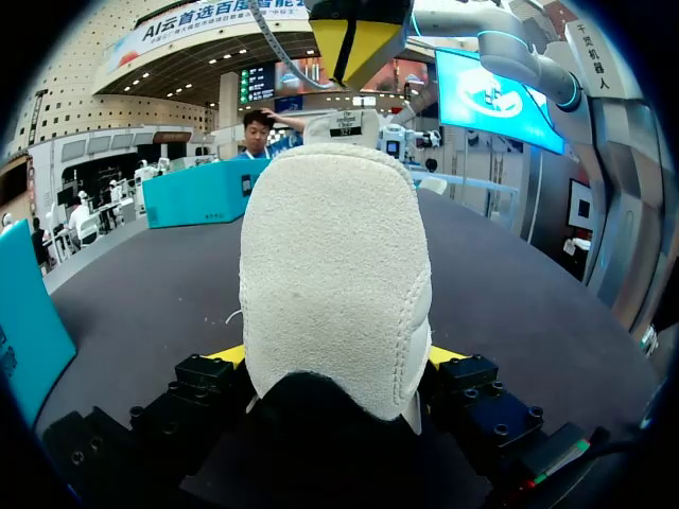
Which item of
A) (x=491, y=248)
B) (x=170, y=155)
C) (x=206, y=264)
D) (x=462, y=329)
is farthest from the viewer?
(x=170, y=155)

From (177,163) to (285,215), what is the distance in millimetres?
6536

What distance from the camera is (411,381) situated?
64 millimetres

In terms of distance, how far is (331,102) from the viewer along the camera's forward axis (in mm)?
4819

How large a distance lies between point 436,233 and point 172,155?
23.002 ft

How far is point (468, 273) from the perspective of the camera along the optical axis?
244 millimetres

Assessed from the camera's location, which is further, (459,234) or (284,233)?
(459,234)

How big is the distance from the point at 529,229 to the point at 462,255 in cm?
175.9

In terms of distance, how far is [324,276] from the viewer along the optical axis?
61mm

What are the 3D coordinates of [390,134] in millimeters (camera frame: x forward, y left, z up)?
(2564, -703, 1654)

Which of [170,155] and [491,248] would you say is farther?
[170,155]

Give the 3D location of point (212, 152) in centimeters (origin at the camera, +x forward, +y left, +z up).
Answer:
(526.1, 362.9, 313.7)

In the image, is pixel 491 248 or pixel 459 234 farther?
pixel 459 234

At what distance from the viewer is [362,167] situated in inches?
2.39

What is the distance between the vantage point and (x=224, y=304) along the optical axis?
0.191 m

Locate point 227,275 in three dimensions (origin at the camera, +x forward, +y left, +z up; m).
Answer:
(0.243, 0.130, -0.018)

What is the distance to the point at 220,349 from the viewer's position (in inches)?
5.54

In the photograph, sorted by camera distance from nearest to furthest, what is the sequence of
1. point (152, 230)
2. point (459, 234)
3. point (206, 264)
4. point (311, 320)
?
point (311, 320), point (206, 264), point (459, 234), point (152, 230)

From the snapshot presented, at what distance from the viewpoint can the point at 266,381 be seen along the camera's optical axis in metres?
0.063

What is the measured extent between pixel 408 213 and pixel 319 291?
3.4 cm

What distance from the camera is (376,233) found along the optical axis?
0.061m

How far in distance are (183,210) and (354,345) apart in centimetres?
56.2

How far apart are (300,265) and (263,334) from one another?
2.5 centimetres
